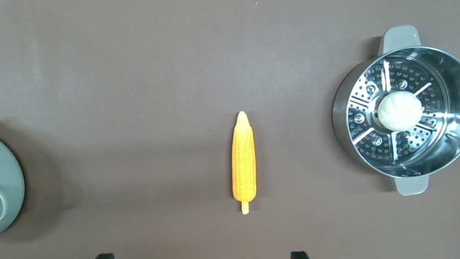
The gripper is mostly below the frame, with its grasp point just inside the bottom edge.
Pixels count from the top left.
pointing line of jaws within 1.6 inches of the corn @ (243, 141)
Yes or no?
No.
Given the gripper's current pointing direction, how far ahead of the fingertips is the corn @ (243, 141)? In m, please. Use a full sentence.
To be level with the corn @ (243, 141), the gripper must still advance 0.440 meters.
